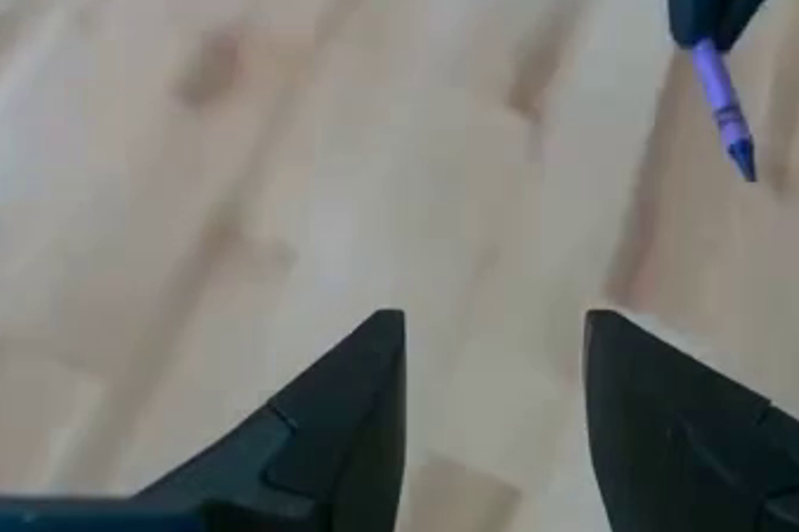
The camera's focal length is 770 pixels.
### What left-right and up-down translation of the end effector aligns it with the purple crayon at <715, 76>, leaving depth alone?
right by 79 millimeters, up by 15 millimeters

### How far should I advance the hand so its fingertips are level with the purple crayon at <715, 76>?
146 millimeters

